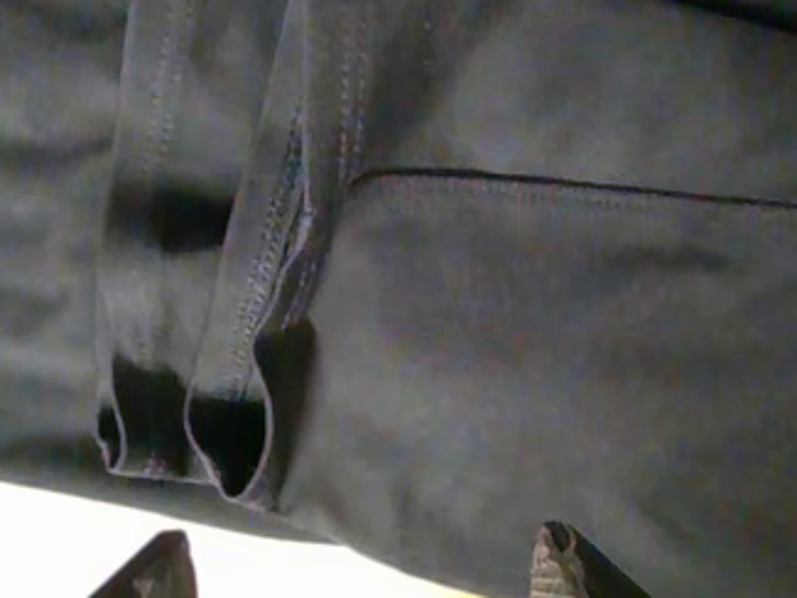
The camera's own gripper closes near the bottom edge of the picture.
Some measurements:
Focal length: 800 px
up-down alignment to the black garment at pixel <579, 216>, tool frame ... up by 1.3 centimetres
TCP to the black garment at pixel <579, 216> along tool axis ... 9.9 centimetres
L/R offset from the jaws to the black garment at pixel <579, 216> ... right by 4.9 centimetres
